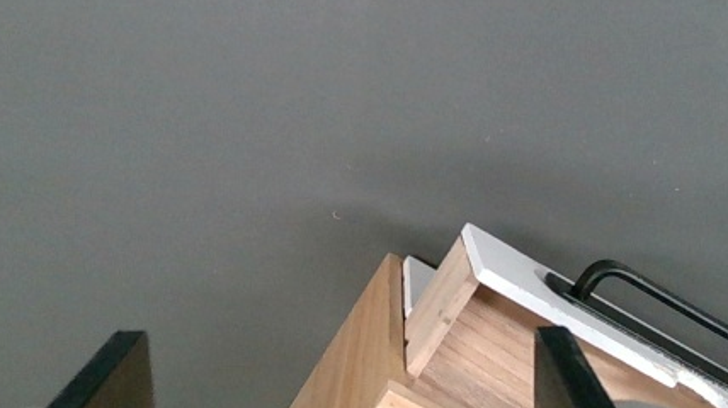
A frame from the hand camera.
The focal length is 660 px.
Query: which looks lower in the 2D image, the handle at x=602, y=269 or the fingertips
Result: The fingertips
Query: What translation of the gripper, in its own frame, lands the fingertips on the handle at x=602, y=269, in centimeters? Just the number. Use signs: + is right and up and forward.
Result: 14.7, -5.3, 25.0
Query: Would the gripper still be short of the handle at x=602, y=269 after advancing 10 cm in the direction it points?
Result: Yes
